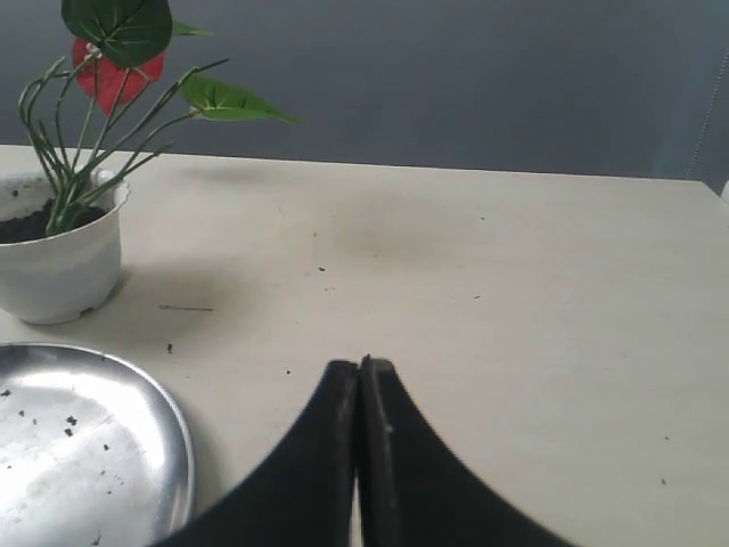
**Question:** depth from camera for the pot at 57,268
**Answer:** Close to 37.5 centimetres.

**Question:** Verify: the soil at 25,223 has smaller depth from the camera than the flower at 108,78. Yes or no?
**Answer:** yes

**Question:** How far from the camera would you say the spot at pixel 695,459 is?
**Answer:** Looks like 33.0 centimetres.

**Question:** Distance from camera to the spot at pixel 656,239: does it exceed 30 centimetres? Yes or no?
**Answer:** yes

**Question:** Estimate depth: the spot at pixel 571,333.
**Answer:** 42.4 centimetres or so.

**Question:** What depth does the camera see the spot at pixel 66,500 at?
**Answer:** It's roughly 29.6 centimetres from the lens.

